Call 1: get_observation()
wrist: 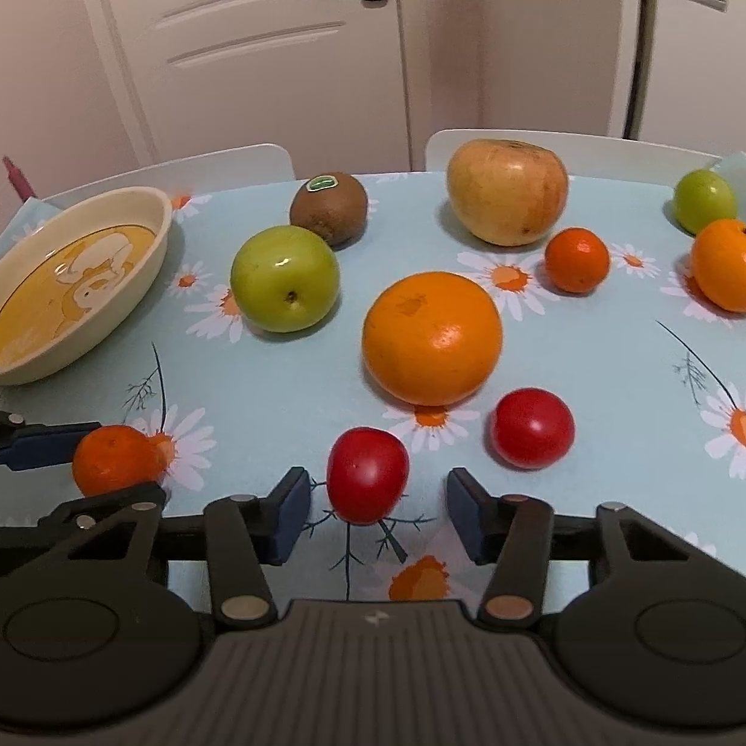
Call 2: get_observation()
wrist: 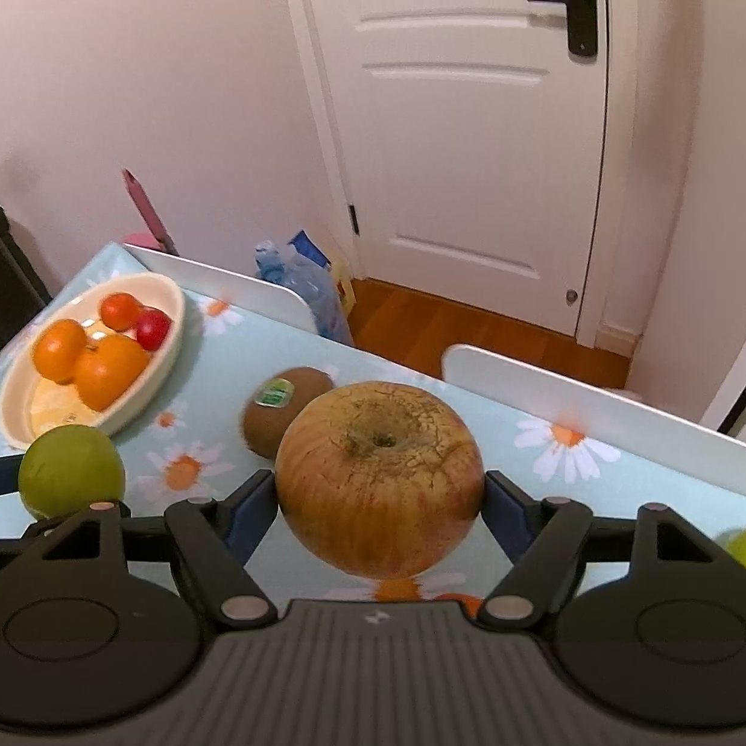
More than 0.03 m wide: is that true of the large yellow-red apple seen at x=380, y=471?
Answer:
Yes
